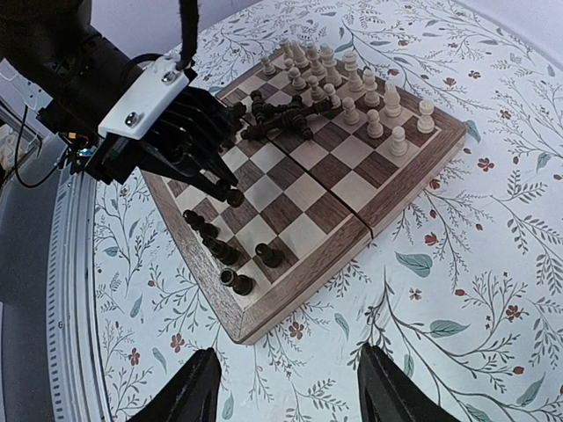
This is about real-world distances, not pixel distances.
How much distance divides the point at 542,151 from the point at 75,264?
613 mm

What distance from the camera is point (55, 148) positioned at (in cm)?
60.0

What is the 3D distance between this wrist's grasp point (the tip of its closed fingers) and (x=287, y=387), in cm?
15.4

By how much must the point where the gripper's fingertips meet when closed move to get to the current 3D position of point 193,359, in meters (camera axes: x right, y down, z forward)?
(-0.029, -0.005, -0.010)

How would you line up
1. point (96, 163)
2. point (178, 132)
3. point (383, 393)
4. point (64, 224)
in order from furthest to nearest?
1. point (64, 224)
2. point (96, 163)
3. point (178, 132)
4. point (383, 393)

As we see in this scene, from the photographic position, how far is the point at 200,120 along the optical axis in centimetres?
11.7

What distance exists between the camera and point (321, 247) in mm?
238

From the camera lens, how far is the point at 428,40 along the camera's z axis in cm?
35.1

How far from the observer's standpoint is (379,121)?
27.7cm

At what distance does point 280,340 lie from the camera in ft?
0.78

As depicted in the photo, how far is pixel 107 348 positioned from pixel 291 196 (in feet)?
0.91

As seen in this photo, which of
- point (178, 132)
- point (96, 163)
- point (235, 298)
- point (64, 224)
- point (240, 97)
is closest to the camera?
point (178, 132)

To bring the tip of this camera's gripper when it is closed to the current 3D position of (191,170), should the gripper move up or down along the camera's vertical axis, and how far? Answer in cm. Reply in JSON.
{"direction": "up", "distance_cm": 6.9}

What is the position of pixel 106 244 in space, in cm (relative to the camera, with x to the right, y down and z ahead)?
(-24.2, 4.9, 36.4)

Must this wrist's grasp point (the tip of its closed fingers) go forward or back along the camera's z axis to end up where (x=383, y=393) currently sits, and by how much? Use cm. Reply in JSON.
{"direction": "back", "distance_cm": 2.3}

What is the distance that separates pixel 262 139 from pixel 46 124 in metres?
0.45

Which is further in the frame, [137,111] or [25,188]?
[25,188]

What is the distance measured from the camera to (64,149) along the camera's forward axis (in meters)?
0.57

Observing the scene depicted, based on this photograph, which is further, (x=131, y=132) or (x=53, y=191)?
(x=53, y=191)

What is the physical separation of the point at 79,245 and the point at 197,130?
0.39 metres

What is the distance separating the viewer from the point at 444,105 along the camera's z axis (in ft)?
0.95

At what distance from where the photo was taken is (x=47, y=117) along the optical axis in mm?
415

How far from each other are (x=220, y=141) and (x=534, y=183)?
0.935 ft

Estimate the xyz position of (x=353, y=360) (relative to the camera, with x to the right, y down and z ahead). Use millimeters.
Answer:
(55, 119, 211)

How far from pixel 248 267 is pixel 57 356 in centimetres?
33.0

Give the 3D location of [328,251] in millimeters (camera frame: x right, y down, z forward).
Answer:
(36, 34, 234)

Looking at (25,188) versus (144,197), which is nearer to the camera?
(144,197)
